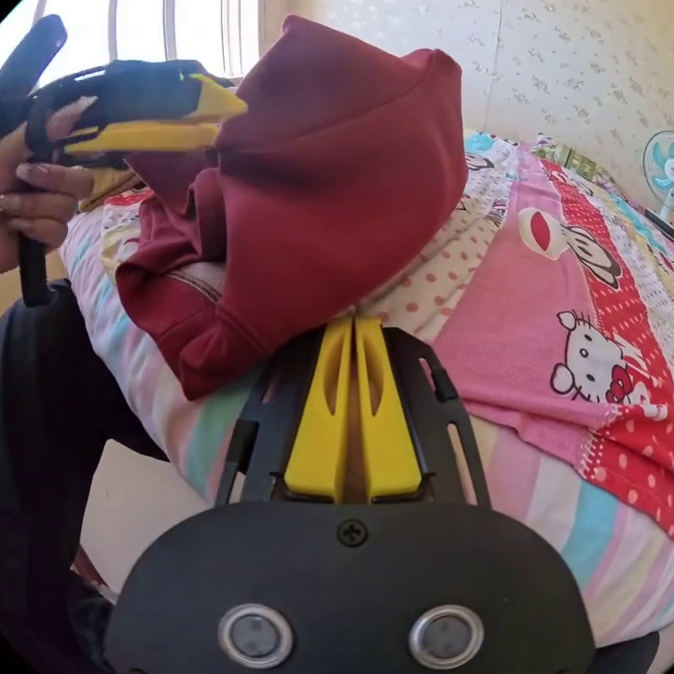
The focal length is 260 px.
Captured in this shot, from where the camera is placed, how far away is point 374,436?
70mm

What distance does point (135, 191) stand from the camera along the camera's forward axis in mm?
360

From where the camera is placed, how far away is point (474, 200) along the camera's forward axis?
0.344m

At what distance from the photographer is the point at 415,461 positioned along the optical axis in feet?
0.207

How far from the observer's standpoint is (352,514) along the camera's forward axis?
48mm

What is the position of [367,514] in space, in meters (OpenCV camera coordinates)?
(0.006, 0.038, 0.048)

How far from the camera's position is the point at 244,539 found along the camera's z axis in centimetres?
4.4

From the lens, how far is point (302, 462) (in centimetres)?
6.5

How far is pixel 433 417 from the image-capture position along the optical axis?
0.073 metres

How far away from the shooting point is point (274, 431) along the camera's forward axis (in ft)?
0.238

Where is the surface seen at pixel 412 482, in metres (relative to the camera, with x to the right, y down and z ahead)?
(0.019, 0.037, 0.059)

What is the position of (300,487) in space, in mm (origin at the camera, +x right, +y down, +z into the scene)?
(-10, 38, 59)
